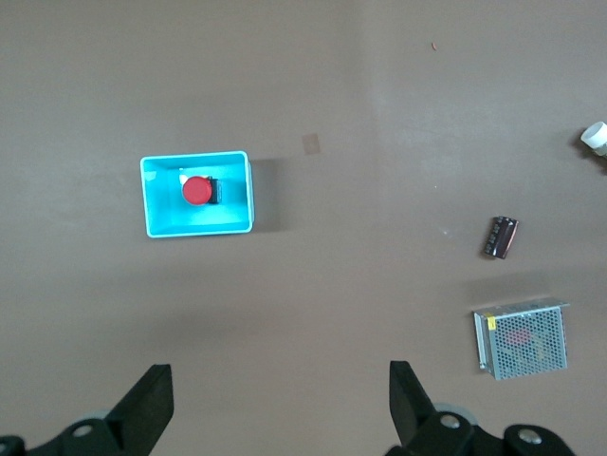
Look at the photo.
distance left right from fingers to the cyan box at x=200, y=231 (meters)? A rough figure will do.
0.14 meters left or so.
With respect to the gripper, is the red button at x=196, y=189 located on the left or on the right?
For the red button at x=196, y=189, it's left.
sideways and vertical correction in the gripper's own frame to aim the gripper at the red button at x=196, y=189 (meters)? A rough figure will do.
Go 0.13 meters left and 0.09 meters up.
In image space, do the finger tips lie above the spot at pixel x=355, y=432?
Yes.
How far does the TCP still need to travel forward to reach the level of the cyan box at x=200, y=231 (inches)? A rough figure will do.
I'd say 14 inches.
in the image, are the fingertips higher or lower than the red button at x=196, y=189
In the image, the fingertips appear lower than the red button at x=196, y=189.
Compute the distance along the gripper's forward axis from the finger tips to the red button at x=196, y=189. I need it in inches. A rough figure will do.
13 inches from the fingertips.
